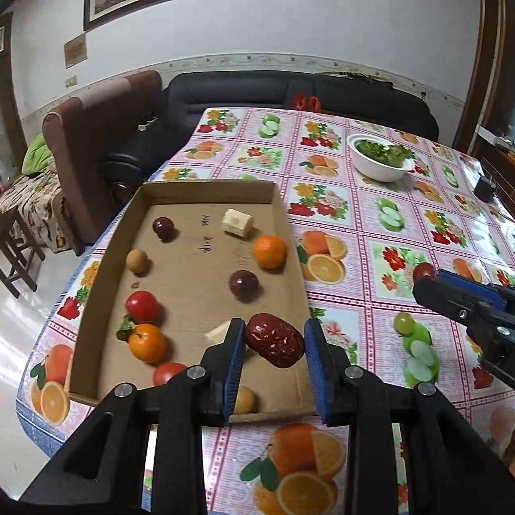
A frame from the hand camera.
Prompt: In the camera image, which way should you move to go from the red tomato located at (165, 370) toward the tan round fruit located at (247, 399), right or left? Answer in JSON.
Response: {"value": "right"}

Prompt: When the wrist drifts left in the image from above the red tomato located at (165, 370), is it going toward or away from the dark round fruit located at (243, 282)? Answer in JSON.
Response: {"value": "away from"}

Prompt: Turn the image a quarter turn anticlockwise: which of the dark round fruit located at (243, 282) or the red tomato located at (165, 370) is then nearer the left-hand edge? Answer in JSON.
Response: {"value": "the dark round fruit"}

